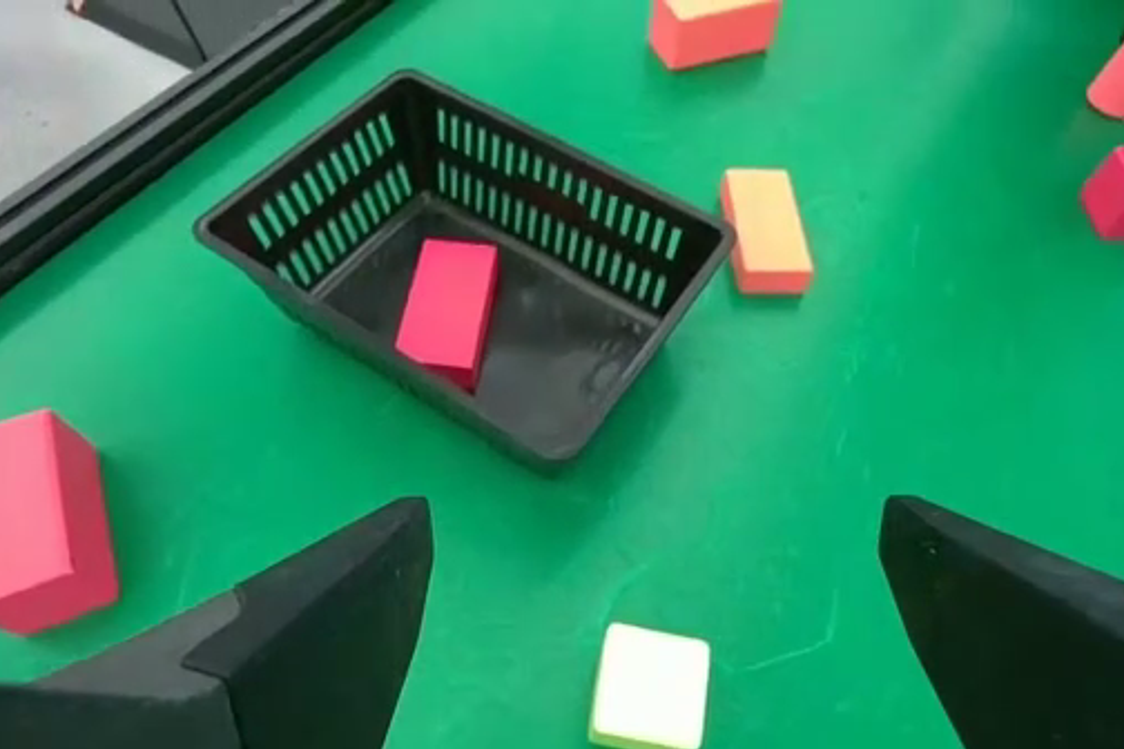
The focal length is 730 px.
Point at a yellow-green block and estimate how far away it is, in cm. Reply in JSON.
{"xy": [652, 689], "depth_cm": 20.2}
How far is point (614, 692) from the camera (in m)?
0.20
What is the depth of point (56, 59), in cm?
171.6
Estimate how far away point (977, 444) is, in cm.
28.1
